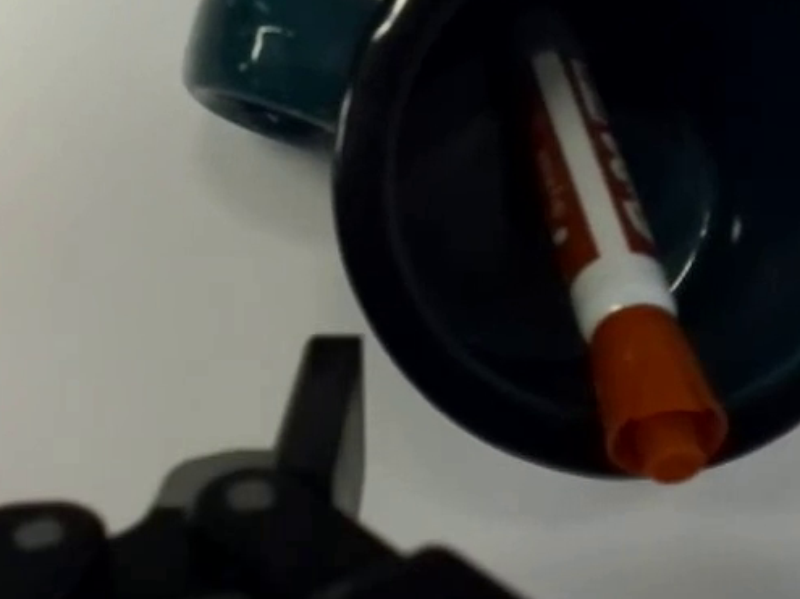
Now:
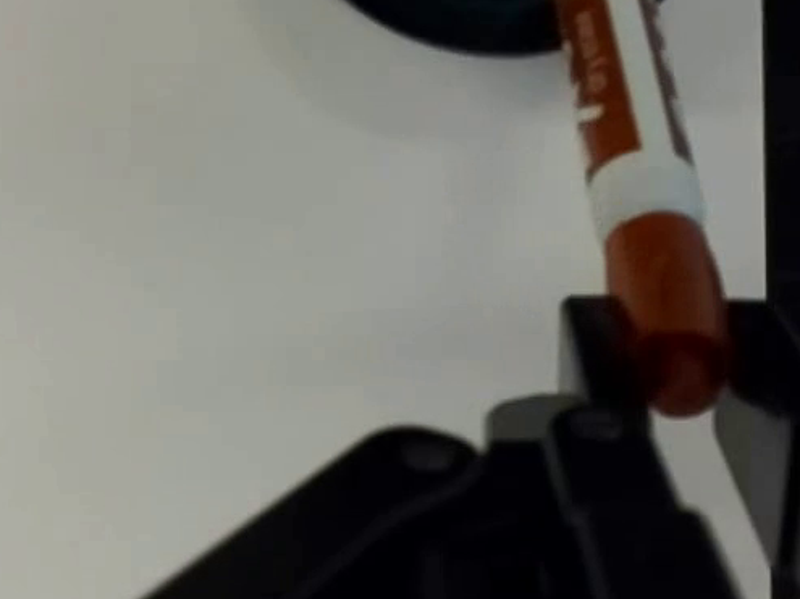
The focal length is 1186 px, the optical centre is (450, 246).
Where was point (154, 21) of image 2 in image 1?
[239, 344]
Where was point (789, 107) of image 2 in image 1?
out of view
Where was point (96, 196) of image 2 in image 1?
hidden
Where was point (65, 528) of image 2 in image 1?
out of view
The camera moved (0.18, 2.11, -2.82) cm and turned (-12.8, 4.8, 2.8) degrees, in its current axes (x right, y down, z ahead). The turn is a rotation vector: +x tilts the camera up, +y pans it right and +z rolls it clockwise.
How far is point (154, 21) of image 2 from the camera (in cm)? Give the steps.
Match in image 1: (239, 344)
Lens distortion: small
With the camera's turn undone = (239, 344) rotated by (12.8, -4.8, -2.8) degrees = (131, 90)
Disparity in y = 90 - 21 = 69 px
Pixels from centre = 90 - 246 = -156 px
Depth = (focal length * move down - pixels from centre * move ahead) / disparity = (1186 * 2.11 - (-156) * (-2.82)) / 69 = (2502.46 - 439.92) / 69 = 2062.54 / 69 = 29.9 cm
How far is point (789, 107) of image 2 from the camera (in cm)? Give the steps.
Match in image 1: out of view, so can't triangulate
Estimated depth ≈ 113.0 cm
